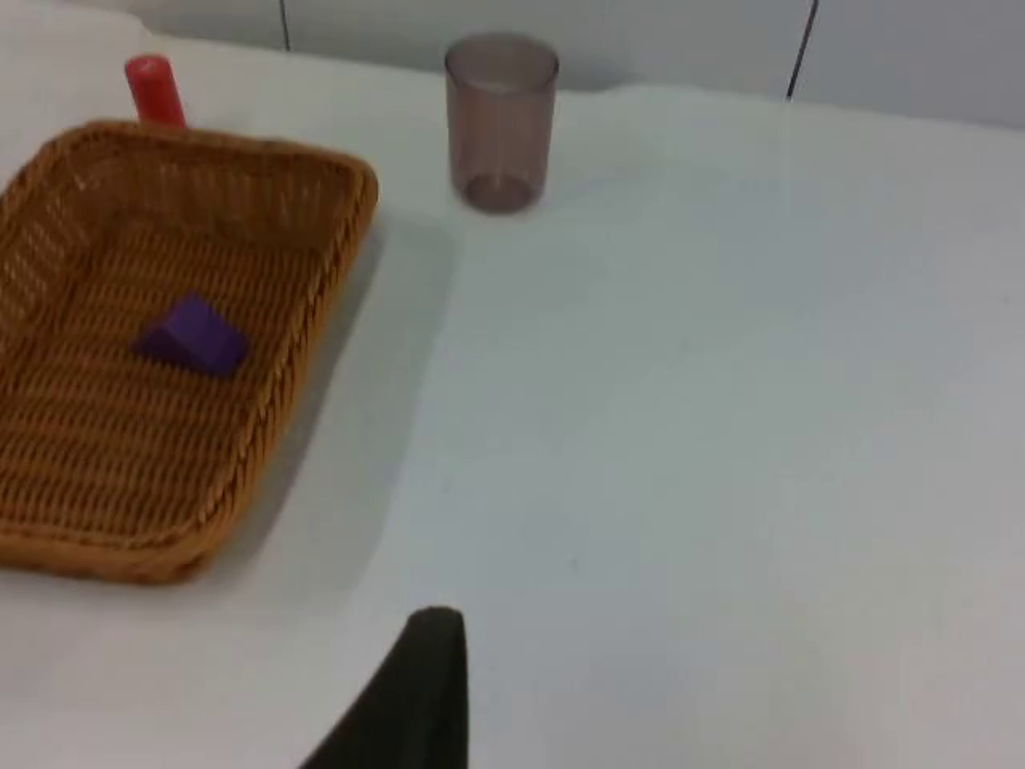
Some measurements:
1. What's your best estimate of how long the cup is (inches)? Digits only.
4.3
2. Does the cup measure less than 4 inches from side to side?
Yep.
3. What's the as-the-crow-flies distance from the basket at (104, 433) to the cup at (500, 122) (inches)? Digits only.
11.2
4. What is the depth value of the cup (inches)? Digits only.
23.0
